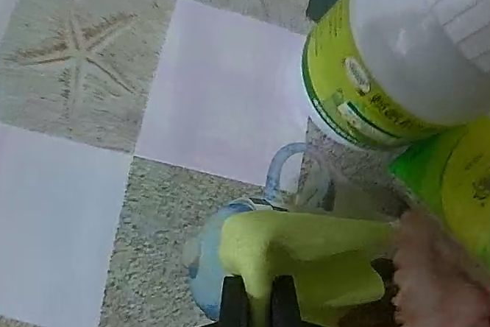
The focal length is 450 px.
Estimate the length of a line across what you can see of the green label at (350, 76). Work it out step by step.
True size ≈ 5.0 cm
Edges: (316, 26), (397, 146)
Size in the image = √((397 - 316)² + (146 - 26)²) = 145 px
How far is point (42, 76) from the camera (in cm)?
15.0
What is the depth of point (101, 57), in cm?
15.8
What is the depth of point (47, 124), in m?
0.149
